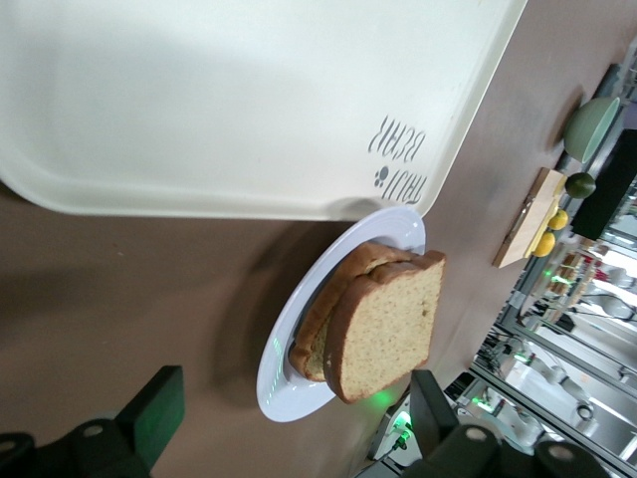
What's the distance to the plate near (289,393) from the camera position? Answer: 13.1 inches.
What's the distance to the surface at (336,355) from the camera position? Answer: 11.2 inches.
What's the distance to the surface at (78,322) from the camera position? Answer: 7.4 inches.
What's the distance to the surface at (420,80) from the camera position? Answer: 12.1 inches.
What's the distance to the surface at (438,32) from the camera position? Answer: 11.6 inches.
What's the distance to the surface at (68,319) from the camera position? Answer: 7.3 inches.
